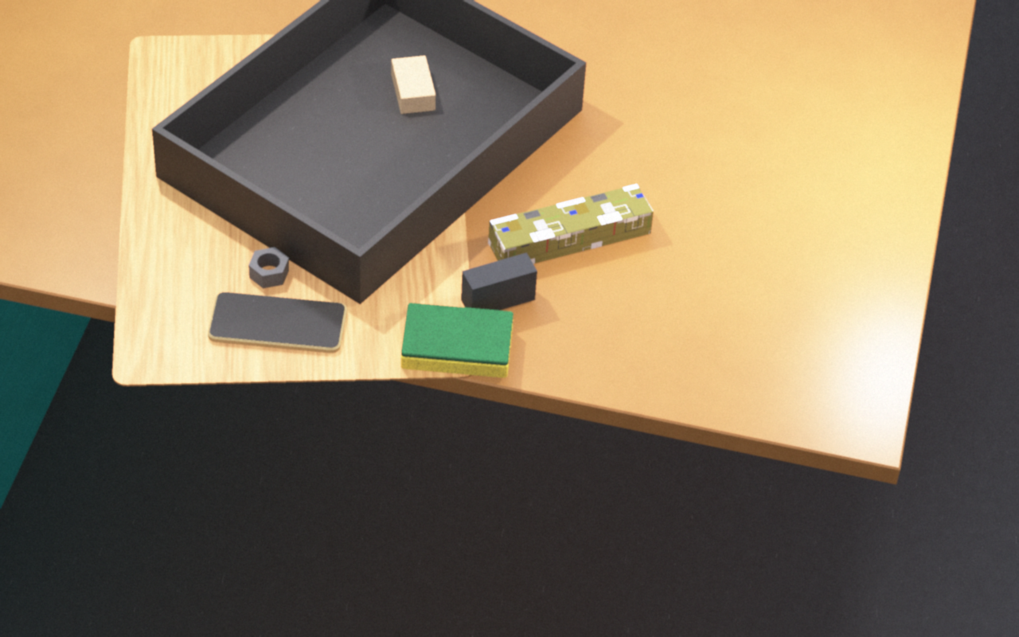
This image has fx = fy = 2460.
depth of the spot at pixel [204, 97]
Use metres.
2.7
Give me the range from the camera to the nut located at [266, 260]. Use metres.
2.7
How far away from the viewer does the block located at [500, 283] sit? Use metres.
2.6
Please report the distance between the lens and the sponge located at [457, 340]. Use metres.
2.6
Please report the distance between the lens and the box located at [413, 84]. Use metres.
2.8
